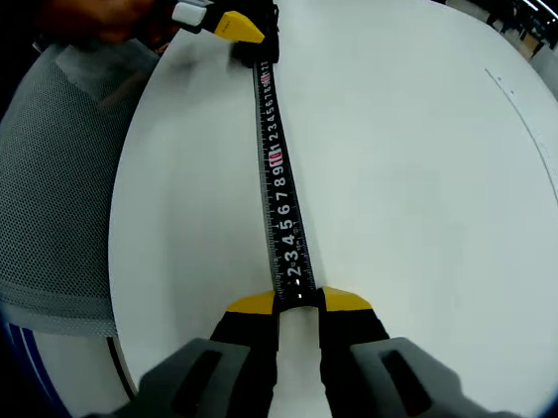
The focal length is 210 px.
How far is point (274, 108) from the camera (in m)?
0.171
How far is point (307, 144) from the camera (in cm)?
16.6
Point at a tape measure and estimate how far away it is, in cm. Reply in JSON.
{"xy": [291, 271], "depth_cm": 12.0}
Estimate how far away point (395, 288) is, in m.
0.123
